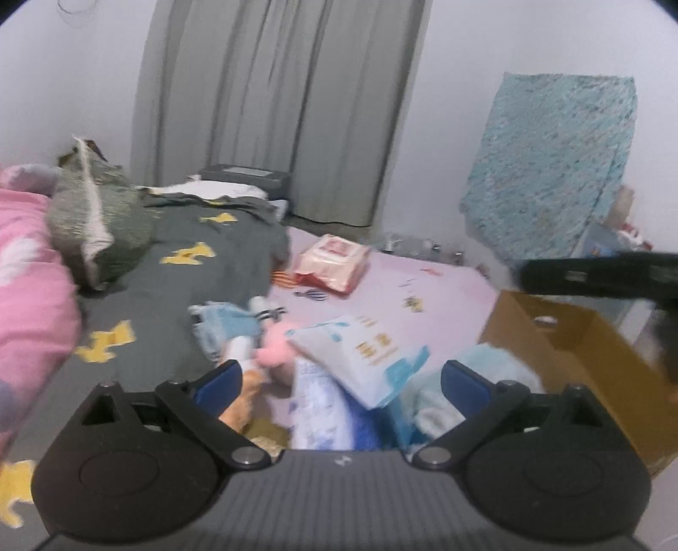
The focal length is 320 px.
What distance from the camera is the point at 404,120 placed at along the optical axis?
1996 millimetres

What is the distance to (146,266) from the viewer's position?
1.348 ft

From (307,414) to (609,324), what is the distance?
619mm

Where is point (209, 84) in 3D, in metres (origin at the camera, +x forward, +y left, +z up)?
(2.000, 1.080, 1.632)

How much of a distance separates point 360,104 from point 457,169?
2.868 ft

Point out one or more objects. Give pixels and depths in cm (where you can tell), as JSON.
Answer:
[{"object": "pink plush", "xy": [275, 356], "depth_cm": 32.4}, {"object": "cardboard box", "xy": [593, 364], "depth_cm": 49.7}, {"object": "orange striped plush", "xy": [245, 398]}, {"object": "pale blue cloth", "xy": [224, 326], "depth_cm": 32.4}, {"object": "grey blanket", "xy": [178, 296], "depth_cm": 35.3}, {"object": "pink wipes pack", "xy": [334, 262], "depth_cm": 59.6}]

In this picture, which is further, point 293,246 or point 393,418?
point 293,246

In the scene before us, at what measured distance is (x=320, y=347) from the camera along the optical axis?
298 millimetres

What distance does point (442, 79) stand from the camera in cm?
176.8

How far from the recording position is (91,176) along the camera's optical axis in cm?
51.0

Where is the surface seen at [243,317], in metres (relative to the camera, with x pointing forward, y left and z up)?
(0.361, 0.119, -0.036)

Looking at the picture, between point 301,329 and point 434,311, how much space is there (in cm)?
35.9

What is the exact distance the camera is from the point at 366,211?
248.6 cm

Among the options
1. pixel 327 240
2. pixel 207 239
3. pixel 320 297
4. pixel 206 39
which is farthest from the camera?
pixel 206 39

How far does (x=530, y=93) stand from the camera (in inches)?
54.04

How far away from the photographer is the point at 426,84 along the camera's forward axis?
180.4 cm

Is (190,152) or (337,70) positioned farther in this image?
(190,152)

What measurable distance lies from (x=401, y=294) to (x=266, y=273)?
0.289 meters
